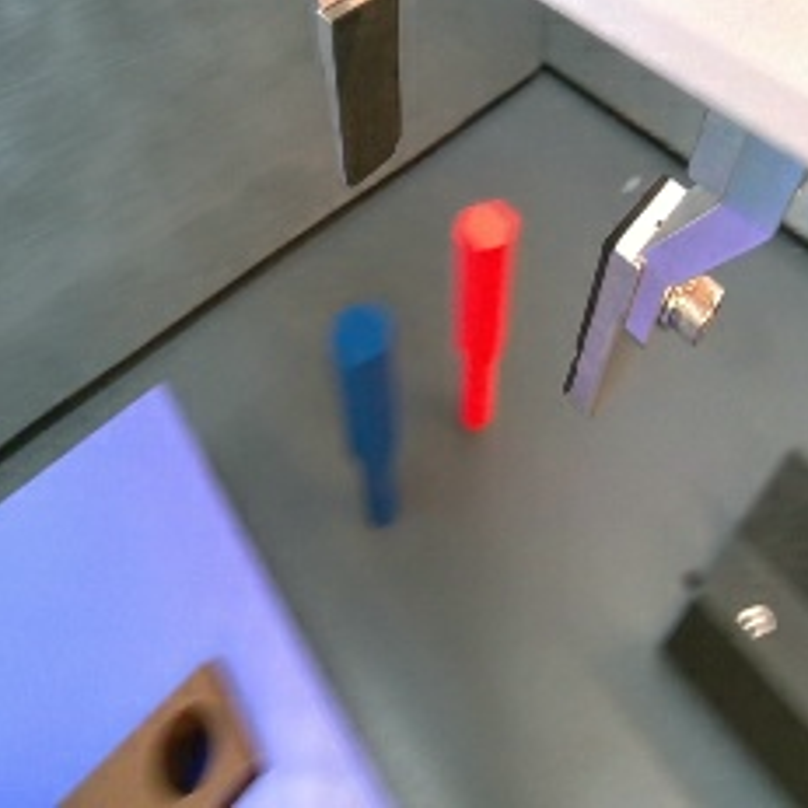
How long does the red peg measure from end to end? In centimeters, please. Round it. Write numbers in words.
ten centimetres

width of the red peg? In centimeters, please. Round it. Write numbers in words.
two centimetres

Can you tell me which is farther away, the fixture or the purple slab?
the fixture

